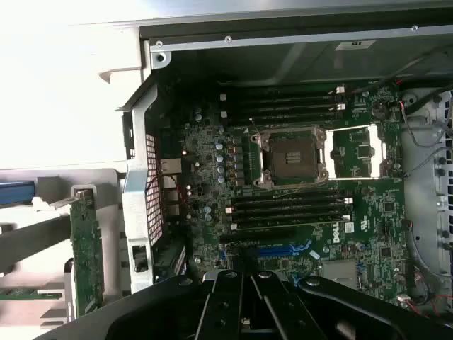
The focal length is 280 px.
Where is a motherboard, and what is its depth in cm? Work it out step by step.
Pixel: (284, 175)
Edge pixels: (165, 199), (402, 191)
Size in pixels = √((402 - 165)² + (199 - 191)²) = 237 px
True size ≈ 30.2 cm
Depth = focal length · true size / size in pixels = 280 · 30.2 / 237 = 35.7 cm
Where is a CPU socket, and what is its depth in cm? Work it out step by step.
Pixel: (291, 156)
Edge pixels: (259, 160), (323, 155)
Size in pixels = √((323 - 259)² + (160 - 155)²) = 64 px
True size ≈ 8.0 cm
Depth = focal length · true size / size in pixels = 280 · 8.0 / 64 = 35.0 cm
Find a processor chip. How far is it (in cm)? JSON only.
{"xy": [342, 272], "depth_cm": 35.3}
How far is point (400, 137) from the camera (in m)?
0.356
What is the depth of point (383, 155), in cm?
30.1
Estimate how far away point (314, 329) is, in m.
0.073
